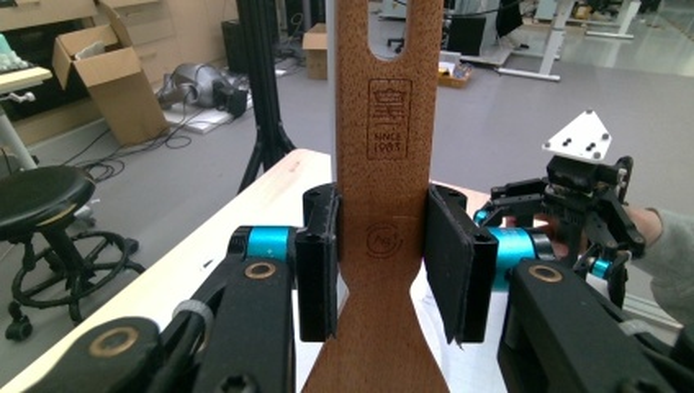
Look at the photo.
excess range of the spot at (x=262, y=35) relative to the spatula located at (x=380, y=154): 1.12 m
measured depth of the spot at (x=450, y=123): 2.26 m
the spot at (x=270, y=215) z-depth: 0.58 m
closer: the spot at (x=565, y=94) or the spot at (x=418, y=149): The spot at (x=418, y=149)
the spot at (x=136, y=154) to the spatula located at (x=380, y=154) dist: 2.21 m
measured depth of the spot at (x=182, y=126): 2.19 m
